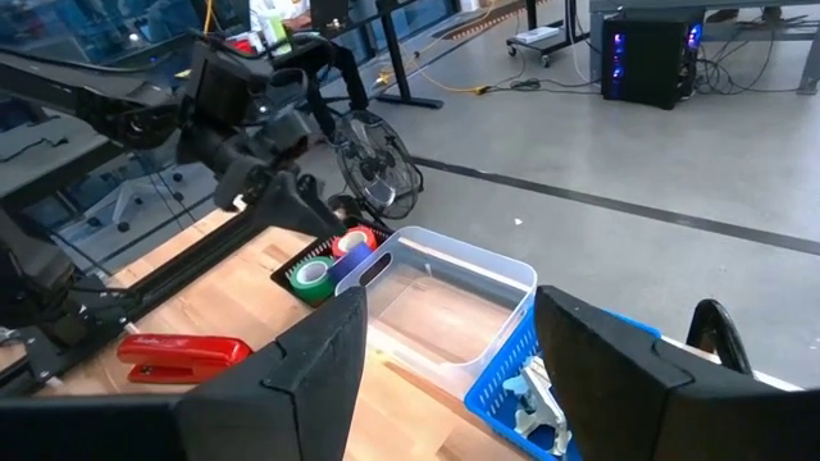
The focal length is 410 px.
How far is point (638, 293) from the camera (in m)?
1.498
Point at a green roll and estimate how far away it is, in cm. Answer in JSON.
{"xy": [311, 282], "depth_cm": 53.5}
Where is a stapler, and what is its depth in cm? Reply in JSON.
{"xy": [177, 359], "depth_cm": 49.8}
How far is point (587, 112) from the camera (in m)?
2.743
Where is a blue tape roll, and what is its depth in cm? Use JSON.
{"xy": [356, 255], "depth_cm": 54.9}
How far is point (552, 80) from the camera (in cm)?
327.1
